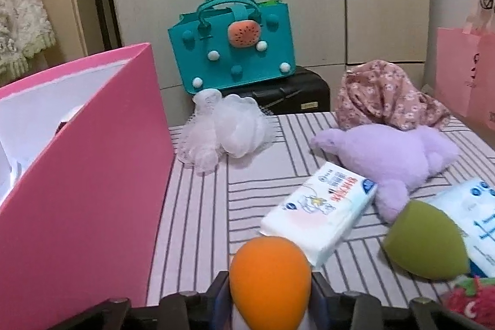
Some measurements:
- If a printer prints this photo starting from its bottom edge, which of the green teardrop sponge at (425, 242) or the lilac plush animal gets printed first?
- The green teardrop sponge
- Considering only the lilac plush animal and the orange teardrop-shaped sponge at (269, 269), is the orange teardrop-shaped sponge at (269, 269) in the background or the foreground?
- The foreground
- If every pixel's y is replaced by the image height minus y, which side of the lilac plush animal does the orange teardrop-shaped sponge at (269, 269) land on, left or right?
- Left
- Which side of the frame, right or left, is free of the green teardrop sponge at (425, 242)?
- Left
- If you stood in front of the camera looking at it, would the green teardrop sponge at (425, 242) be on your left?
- Yes
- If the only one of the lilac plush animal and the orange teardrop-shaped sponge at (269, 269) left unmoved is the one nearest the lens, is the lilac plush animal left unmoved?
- No
